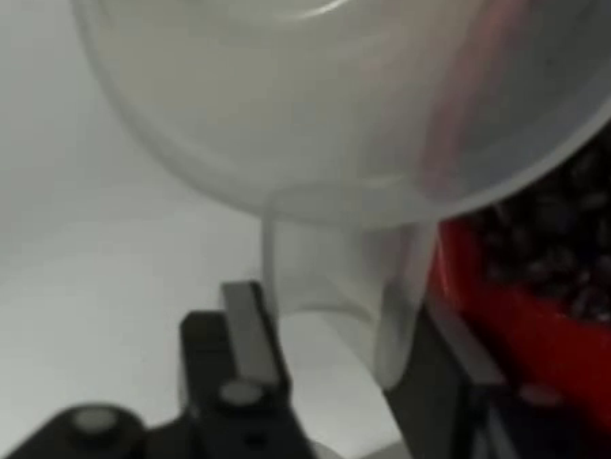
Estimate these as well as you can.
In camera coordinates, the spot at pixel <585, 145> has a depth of 250mm.
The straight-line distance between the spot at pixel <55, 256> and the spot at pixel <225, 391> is 146mm.
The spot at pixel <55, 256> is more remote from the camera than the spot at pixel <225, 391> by 134mm.
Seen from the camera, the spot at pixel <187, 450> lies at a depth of 127mm.
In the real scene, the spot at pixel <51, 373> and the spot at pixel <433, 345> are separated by 161mm, point to point.
